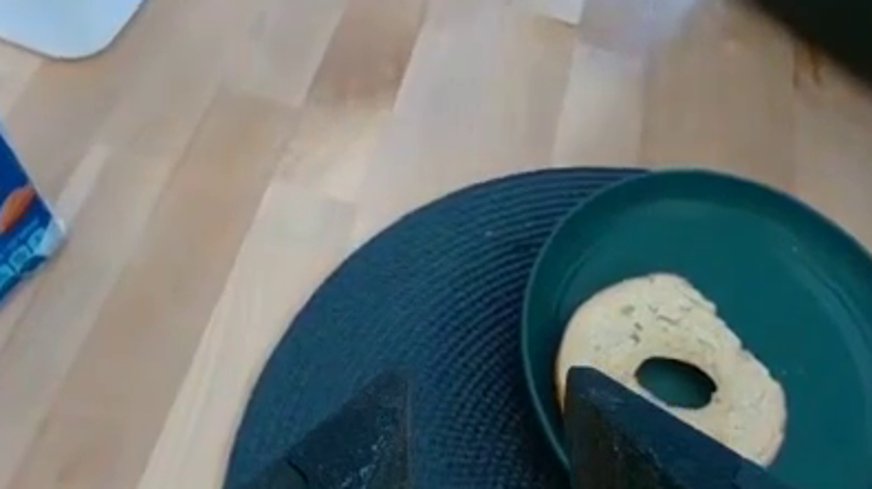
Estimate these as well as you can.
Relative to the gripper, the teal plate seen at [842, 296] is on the right.
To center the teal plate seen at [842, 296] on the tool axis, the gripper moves 8 in to the right and 3 in down.
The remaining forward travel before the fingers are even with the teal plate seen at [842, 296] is 9 in.
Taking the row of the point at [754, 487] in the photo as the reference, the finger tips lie above it.
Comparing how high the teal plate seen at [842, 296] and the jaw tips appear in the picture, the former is higher.
